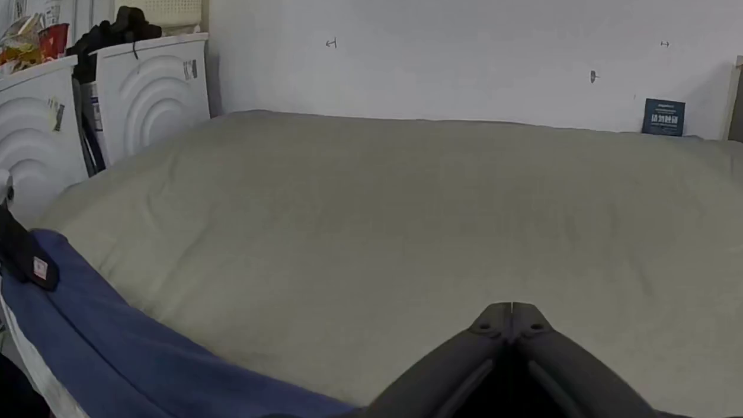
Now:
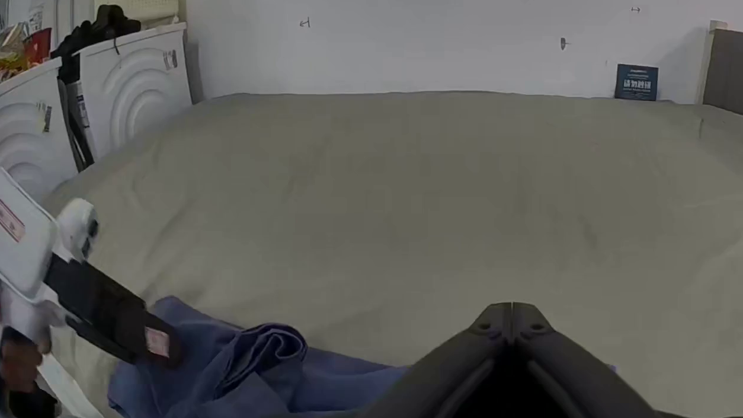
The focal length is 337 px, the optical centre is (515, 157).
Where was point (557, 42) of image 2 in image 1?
[586, 75]
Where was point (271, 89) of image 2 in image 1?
[292, 107]
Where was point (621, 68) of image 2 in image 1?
[649, 102]
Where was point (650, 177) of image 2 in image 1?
[691, 218]
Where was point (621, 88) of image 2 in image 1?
[648, 123]
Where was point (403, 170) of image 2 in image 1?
[443, 205]
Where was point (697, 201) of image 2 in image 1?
[738, 243]
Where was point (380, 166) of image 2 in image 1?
[417, 200]
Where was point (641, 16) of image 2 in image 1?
[670, 50]
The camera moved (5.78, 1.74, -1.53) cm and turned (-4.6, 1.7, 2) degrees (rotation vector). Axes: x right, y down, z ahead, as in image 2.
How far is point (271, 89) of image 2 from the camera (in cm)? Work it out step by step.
Match in image 1: (292, 107)
Lens distortion: too large to triangulate
Depth by eye ≈ 113.5 cm
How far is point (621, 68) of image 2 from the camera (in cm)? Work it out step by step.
Match in image 1: (649, 102)
Lens distortion: too large to triangulate
Depth by eye ≈ 122.2 cm
